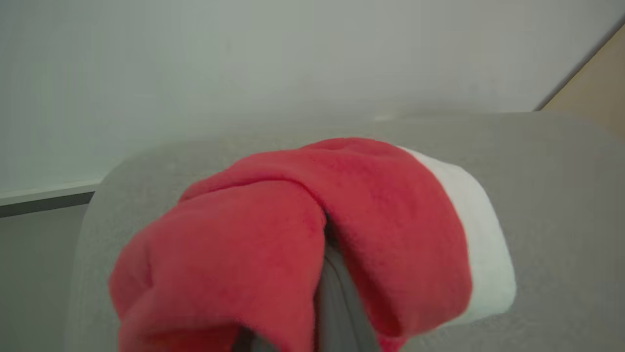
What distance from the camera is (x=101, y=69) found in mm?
309

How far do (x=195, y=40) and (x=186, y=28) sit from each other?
17mm

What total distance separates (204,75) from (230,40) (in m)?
0.065

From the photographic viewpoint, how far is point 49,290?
0.420m

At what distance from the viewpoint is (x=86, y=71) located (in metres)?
0.306

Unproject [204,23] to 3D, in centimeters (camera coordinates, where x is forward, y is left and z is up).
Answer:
(29.8, 13.7, 21.9)

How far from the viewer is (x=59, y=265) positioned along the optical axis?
1.448 feet

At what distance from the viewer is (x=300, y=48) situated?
35.5cm

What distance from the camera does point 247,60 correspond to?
0.351 m

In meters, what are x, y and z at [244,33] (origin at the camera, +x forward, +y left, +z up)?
(0.320, 0.091, 0.220)

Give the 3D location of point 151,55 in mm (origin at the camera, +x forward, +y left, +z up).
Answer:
(311, 214, 186)

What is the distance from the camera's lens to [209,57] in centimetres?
33.4

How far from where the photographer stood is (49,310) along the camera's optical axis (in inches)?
15.75

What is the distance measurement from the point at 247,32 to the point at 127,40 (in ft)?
0.494

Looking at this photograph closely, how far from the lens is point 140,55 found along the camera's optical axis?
12.10 inches
